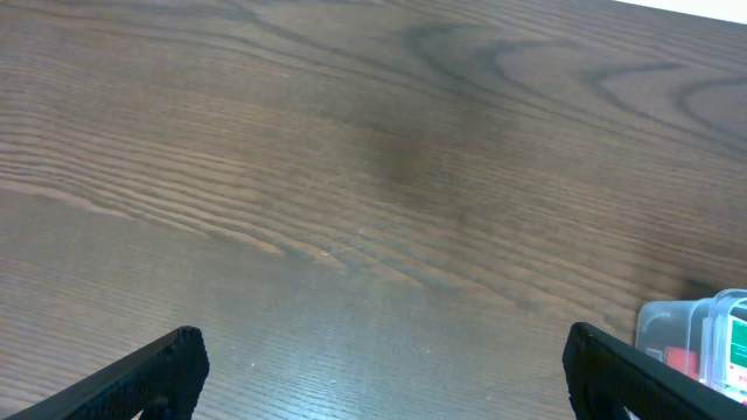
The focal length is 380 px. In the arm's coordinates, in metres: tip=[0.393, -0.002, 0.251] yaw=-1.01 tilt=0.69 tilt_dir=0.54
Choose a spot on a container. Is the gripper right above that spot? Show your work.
Container: pixel (691, 334)
Where the gripper would land: (369, 312)
Error right in the picture ≈ 0.254 m
Error up in the picture ≈ -0.013 m
Picture right, in the arm's axes = (cos(yaw), sin(yaw)) = (cos(-1.01), sin(-1.01)) = (0.532, -0.847)
Picture up, in the arm's axes = (-sin(yaw), cos(yaw)) = (0.847, 0.532)
Move = error right * picture right + error up * picture up = 0.254 * (0.532, -0.847) + (-0.013) * (0.847, 0.532) = (0.124, -0.222) m
Goal = tip + move = (0.393, -0.002) + (0.124, -0.222) = (0.517, -0.224) m
Length of the move = sqrt(0.124^2 + (-0.222)^2) = 0.254 m
Lined up (within 0.02 m)? 0.254 >= 0.02, so no
